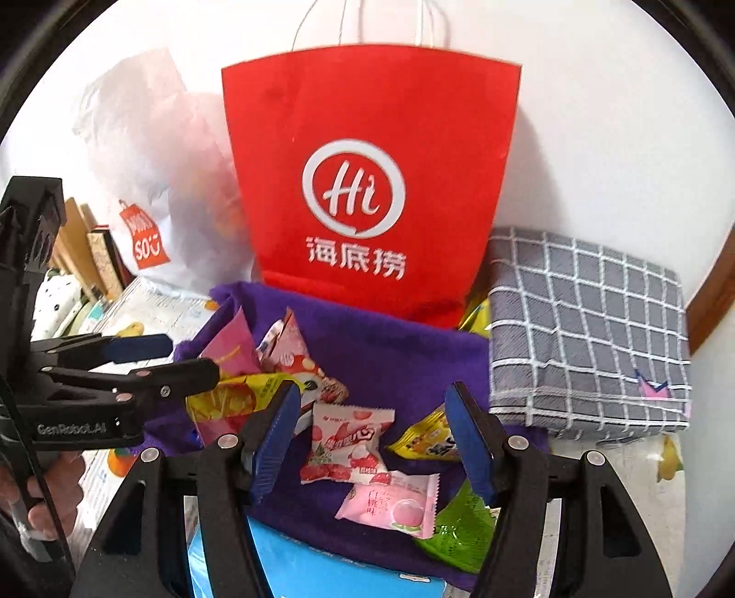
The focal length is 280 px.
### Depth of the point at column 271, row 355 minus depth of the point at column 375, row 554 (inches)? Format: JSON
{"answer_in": 2.6}

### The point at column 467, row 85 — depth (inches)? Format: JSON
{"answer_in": 5.1}

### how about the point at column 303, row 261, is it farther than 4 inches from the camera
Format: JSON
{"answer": true}

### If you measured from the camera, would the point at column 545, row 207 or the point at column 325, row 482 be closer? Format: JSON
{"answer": "point at column 325, row 482"}

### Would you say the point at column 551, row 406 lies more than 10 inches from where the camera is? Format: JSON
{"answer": false}

